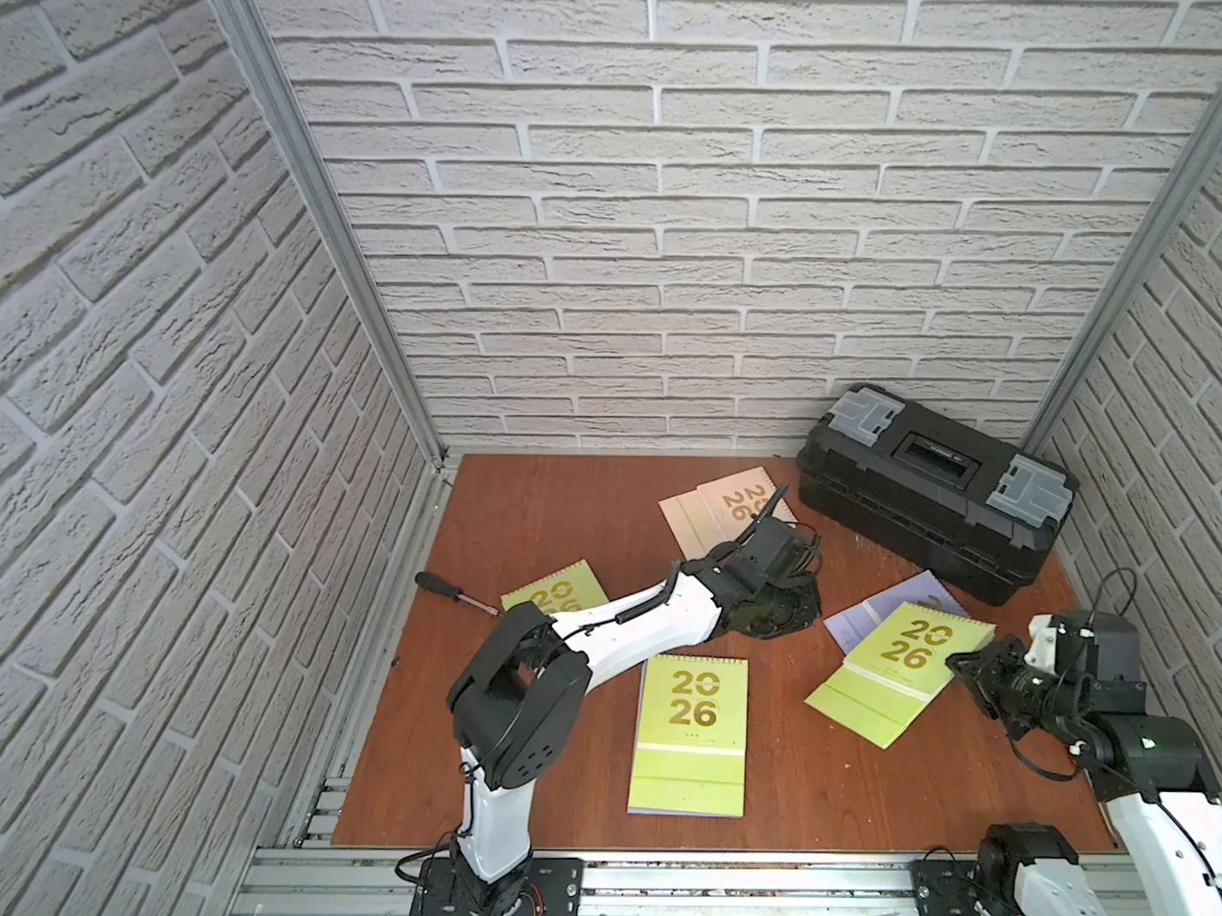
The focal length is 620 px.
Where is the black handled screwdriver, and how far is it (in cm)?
(431, 580), 103.0 cm
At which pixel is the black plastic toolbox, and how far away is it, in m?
(973, 511), 0.928 m
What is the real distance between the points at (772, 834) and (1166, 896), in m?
0.453
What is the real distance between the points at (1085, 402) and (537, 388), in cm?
99.3
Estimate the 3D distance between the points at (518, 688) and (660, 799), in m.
0.386
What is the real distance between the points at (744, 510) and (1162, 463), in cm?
64.1
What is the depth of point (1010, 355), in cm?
111.4
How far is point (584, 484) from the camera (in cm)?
118.8
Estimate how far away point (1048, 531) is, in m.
0.900
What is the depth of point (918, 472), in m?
0.976
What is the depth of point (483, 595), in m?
1.021
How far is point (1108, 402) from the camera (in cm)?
103.2
